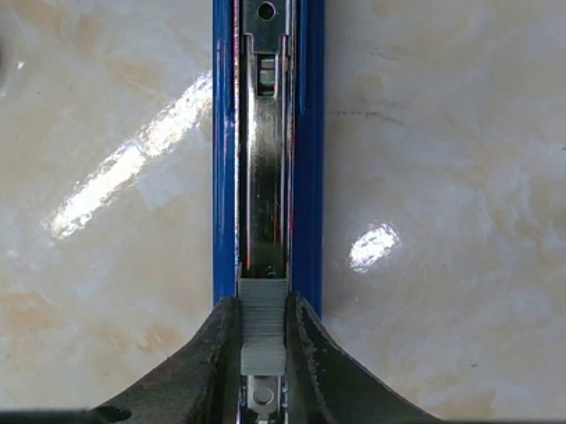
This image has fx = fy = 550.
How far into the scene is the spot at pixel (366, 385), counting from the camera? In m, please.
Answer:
0.086 m
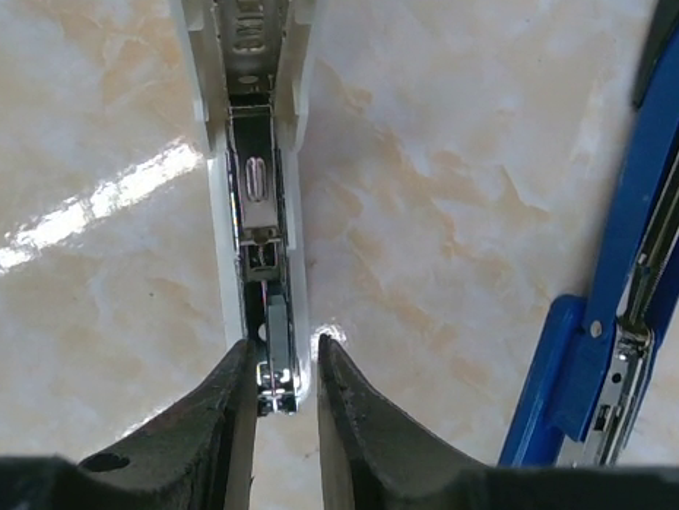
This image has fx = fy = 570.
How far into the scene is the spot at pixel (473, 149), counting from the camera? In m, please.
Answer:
0.209 m
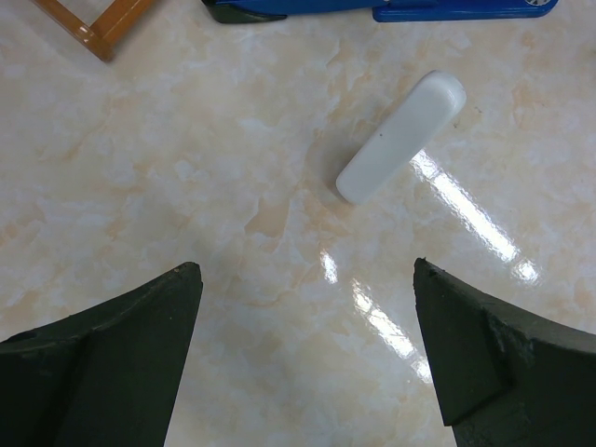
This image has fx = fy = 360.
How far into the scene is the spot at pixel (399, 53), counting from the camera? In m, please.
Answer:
0.300 m
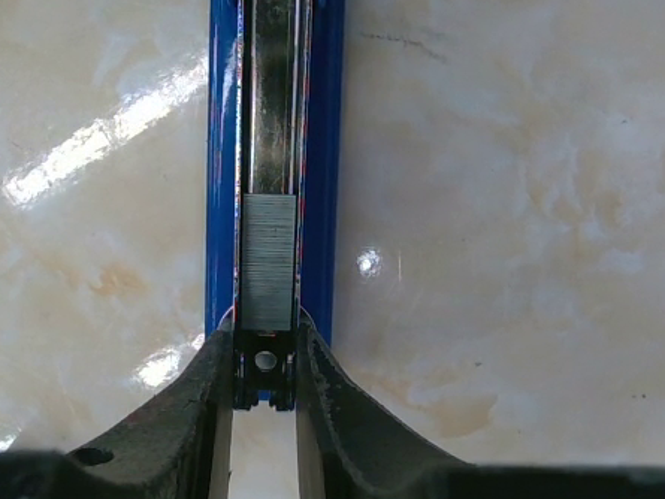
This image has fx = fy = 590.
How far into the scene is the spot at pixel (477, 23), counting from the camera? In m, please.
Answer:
0.154 m
